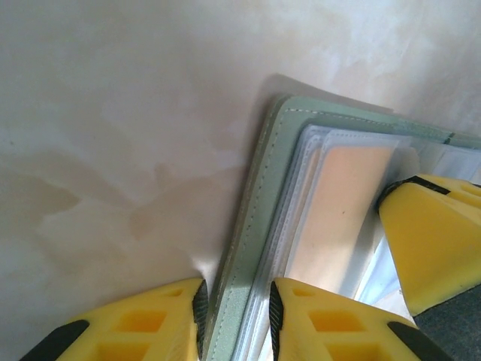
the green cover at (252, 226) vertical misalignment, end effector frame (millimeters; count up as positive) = 21
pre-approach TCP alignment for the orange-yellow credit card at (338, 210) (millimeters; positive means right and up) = [38, 14]
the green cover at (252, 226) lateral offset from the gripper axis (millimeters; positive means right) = 4
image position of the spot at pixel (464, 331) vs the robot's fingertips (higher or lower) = lower
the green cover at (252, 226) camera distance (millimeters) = 90
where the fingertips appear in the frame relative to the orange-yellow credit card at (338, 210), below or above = below
